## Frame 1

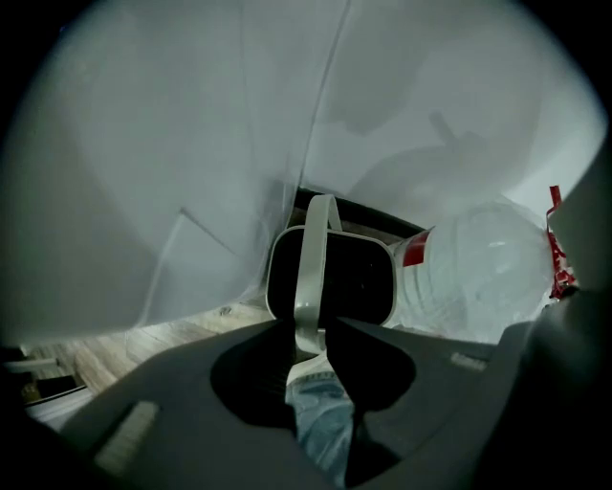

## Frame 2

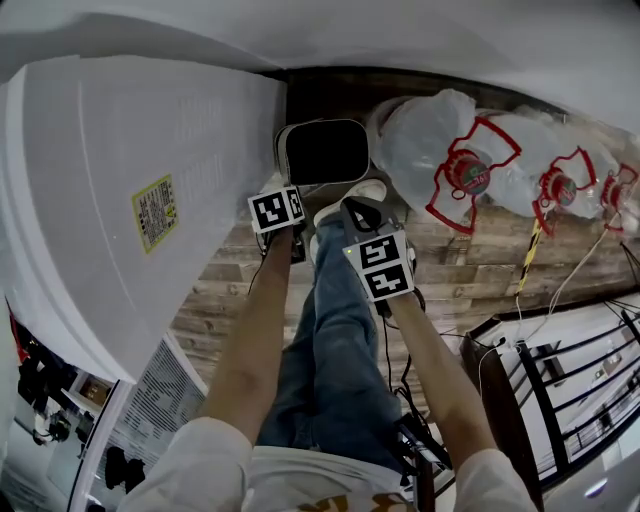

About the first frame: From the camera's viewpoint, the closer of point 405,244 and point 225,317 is point 405,244.
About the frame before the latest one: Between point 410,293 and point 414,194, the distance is 24.8 cm.
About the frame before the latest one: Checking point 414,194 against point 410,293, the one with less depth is point 410,293.
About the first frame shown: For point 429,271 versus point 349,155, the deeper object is point 349,155.
